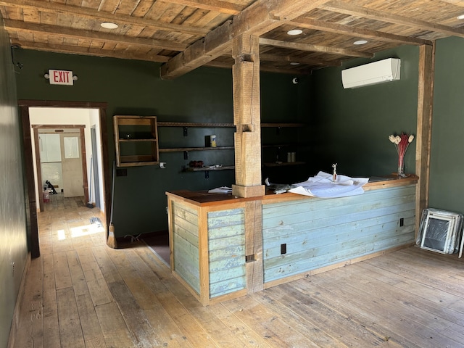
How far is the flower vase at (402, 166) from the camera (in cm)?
447.7
